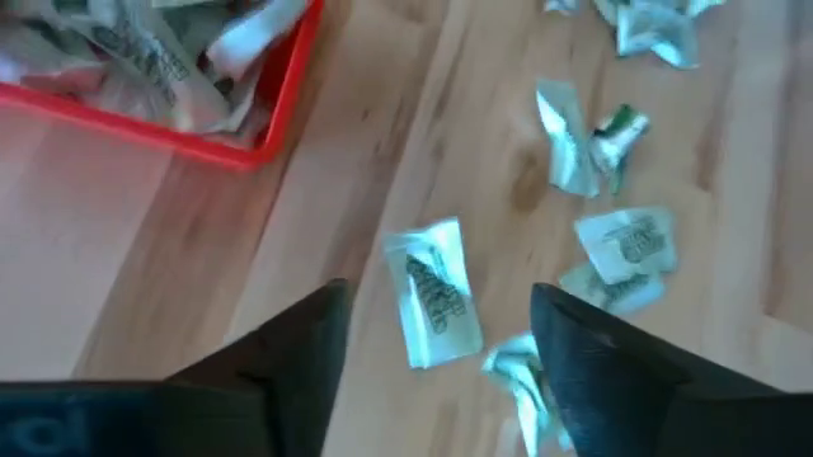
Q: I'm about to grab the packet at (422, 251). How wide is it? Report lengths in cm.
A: That'd be about 3.2 centimetres.
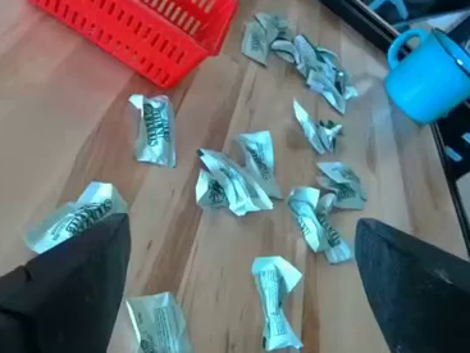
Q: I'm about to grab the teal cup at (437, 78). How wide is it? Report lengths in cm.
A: That'd be about 12.6 centimetres.
